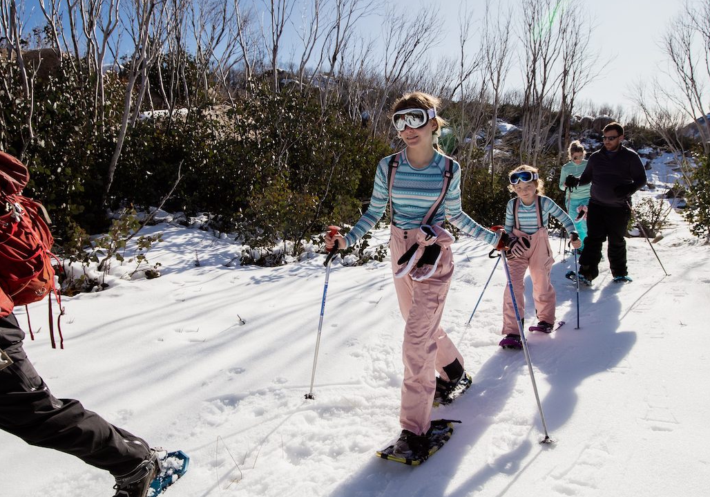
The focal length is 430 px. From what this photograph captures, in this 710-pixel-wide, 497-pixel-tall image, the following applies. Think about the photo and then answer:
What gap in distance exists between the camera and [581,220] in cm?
604

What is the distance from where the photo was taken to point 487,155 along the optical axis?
20.1m

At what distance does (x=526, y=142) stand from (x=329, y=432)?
14.1m

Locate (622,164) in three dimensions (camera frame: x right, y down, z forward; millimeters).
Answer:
(3245, -1022, 5122)

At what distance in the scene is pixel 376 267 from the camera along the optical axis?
644 cm

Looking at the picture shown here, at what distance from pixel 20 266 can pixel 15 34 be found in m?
6.14

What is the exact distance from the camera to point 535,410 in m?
2.70

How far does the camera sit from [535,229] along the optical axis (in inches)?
154

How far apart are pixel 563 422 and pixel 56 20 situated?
34.0 ft

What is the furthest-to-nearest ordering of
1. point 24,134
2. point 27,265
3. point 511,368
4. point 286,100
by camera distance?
point 286,100 → point 24,134 → point 511,368 → point 27,265

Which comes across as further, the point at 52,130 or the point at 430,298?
the point at 52,130

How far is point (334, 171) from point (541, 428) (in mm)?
6019

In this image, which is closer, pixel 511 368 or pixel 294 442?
pixel 294 442

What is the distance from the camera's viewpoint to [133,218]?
16.6 feet

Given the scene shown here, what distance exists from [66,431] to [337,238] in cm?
155

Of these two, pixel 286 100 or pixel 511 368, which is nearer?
pixel 511 368

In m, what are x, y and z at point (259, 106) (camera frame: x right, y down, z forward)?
(-1.70, -2.54, 7.79)

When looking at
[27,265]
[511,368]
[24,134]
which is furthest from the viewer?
[24,134]

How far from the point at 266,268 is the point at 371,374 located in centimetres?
316

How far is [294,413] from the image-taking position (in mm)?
2736

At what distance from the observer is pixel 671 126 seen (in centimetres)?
2029

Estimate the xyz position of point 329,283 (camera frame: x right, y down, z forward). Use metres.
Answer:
(-0.31, 0.44, 5.49)

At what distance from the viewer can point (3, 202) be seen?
1.62m
